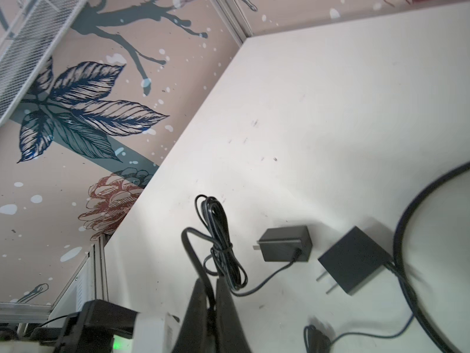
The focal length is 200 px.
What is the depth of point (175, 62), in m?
0.556
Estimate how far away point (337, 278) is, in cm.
18.4
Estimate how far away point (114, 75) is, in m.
0.501
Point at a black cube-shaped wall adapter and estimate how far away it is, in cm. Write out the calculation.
Pixel: (279, 241)
Endpoints: (259, 244), (311, 243)
Apparent size = √((311 - 259)² + (244 - 243)²) = 52 px
Physical size ≈ 5.9 cm
Distance from the camera = focal length · physical size / apparent size = 200 · 5.9 / 52 = 22.7 cm
